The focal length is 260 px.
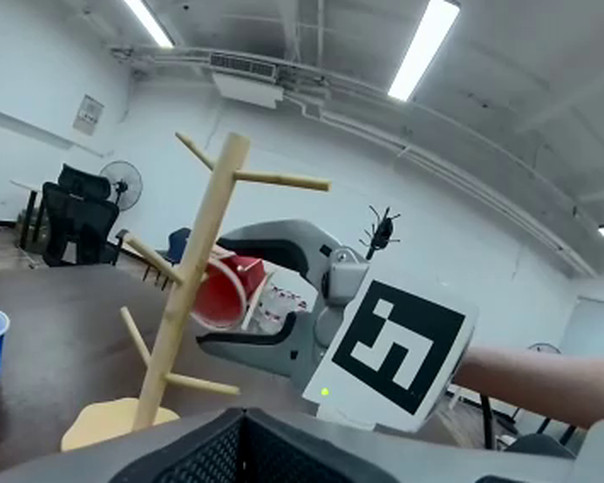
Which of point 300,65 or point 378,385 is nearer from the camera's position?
point 378,385

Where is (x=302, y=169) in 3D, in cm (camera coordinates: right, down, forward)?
(1.7, -98.2, 354.2)

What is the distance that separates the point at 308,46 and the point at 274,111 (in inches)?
39.88

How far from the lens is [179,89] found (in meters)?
3.57

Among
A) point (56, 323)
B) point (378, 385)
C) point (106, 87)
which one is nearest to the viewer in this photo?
point (378, 385)

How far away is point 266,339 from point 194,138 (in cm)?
402.2

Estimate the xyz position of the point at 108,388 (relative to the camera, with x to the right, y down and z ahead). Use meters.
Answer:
(-0.256, 0.197, 0.246)

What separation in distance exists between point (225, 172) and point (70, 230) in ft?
5.64

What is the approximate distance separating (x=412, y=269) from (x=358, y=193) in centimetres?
123.5

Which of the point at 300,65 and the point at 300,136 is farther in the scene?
the point at 300,136

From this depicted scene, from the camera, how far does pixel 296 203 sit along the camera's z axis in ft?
11.49

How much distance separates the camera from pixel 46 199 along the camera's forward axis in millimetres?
1076

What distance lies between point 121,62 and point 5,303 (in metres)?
4.62

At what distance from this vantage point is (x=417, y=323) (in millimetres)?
119

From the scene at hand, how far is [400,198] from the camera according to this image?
352.7cm

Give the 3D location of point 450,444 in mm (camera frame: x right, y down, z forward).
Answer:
(400, 476, 505)

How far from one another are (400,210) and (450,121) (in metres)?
1.28

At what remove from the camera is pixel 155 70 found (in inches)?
135.71

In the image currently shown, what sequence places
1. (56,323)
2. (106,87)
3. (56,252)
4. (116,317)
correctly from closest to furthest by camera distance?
(56,323) → (116,317) → (56,252) → (106,87)

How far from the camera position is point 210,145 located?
11.611 ft

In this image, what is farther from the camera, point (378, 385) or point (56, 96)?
point (56, 96)

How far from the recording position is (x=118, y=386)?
0.26m

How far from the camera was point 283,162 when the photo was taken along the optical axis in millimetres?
3544
